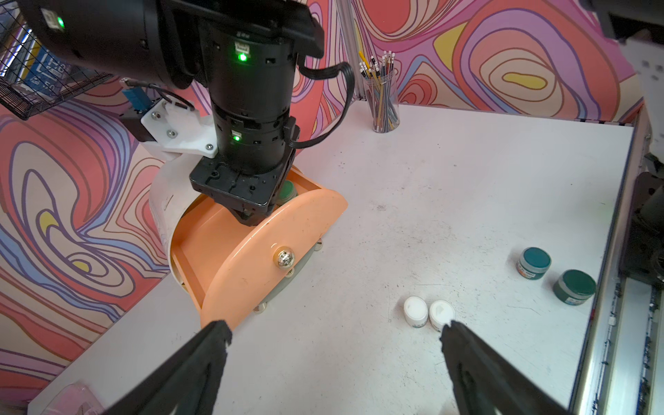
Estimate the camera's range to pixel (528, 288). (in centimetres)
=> Roughly 33.6 centimetres from the viewpoint.
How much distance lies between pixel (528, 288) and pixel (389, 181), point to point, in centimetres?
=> Just about 31.4 centimetres.
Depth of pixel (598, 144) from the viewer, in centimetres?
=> Close to 45.1 centimetres.
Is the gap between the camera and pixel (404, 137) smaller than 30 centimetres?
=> Nope.
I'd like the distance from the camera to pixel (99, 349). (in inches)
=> Looks like 19.6 inches.
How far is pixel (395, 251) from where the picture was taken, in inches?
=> Somewhere near 17.2 inches.
